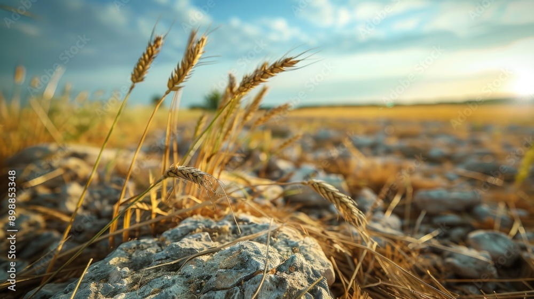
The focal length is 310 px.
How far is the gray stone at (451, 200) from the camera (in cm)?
93.0
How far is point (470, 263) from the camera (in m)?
0.602
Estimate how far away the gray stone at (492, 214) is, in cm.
89.2
